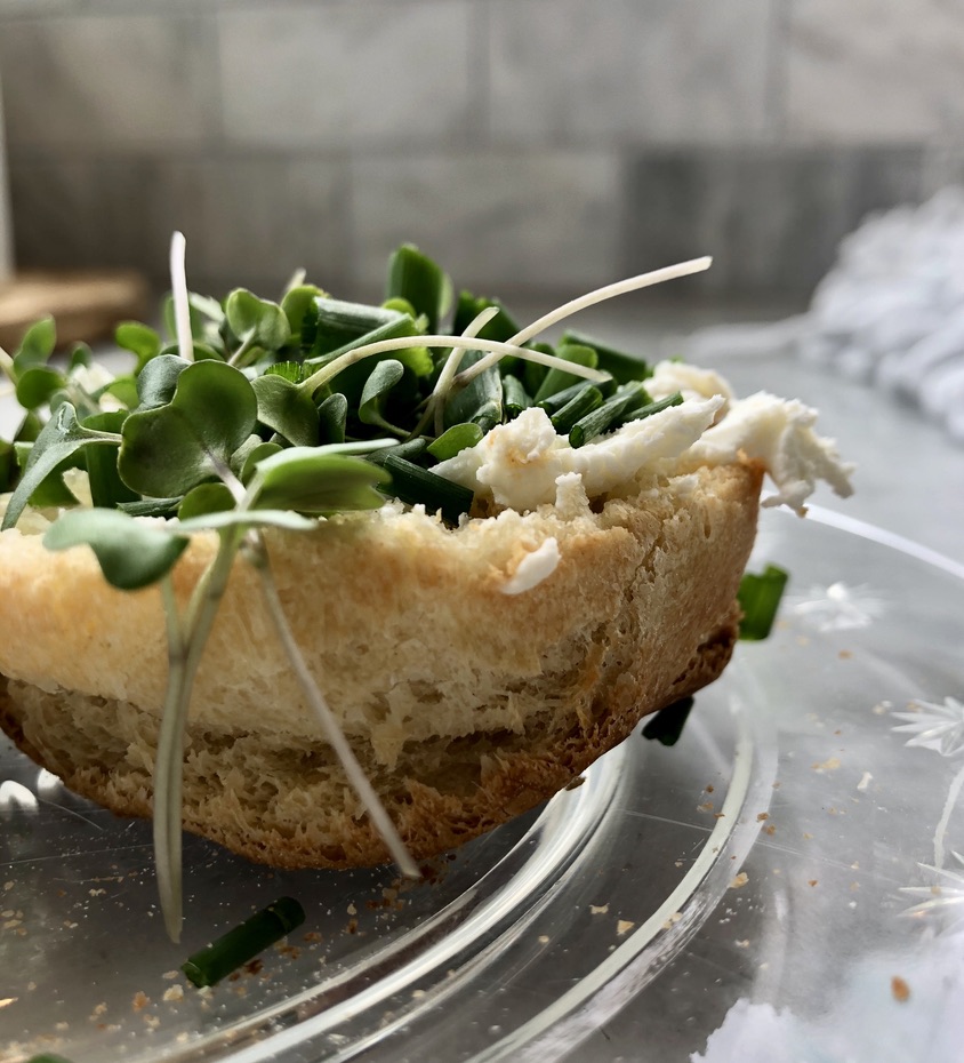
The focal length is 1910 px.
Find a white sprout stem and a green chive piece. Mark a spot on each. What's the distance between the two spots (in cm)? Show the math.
White sprout stem: at (175, 721), depth: about 13.4 cm
Green chive piece: at (243, 942), depth: about 14.7 cm
Offset across the image: about 1.9 cm
Depth offset = 14.7 - 13.4 = 1.3 cm
Distance = sqrt(offset across the image^2 + depth offset^2) = sqrt(1.9^2 + 1.3^2) = 2.3 cm
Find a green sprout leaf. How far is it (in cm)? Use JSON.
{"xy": [119, 545], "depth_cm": 13.2}
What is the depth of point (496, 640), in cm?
14.9
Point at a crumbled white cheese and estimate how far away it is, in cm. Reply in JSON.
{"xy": [656, 447], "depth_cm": 15.9}
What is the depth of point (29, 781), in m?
0.175
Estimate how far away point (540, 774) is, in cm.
15.6
